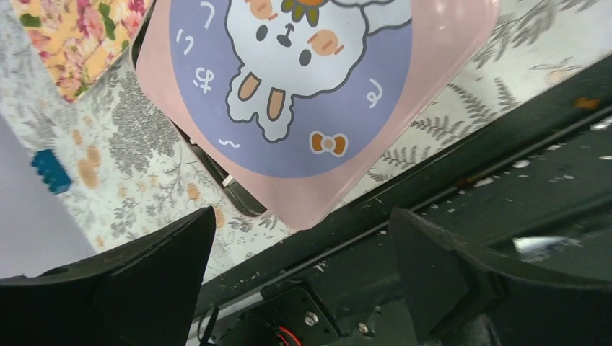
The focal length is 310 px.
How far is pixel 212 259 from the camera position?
0.381m

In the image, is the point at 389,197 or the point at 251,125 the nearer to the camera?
the point at 251,125

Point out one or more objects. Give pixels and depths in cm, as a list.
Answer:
- black base rail (346, 229): 29.3 cm

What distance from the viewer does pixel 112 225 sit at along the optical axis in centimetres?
46.4

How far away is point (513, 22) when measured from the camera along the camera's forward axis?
0.608 feet

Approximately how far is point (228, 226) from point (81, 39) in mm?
281

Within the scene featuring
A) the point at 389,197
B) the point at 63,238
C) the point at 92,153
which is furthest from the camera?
the point at 63,238

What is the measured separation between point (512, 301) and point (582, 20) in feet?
0.633

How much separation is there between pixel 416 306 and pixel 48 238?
630mm

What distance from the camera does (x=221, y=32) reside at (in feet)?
0.657

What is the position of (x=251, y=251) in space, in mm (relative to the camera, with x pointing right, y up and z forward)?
(-63, -84, 346)

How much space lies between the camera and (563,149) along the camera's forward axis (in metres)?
0.193

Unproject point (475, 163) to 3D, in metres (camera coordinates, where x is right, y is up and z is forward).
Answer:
(0.124, 0.009, 0.228)

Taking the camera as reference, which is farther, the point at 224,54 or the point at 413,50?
the point at 224,54

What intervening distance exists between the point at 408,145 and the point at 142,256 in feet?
0.651

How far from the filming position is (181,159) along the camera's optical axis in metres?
0.352

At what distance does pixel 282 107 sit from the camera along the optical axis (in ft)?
0.660

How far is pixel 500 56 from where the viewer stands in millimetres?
193
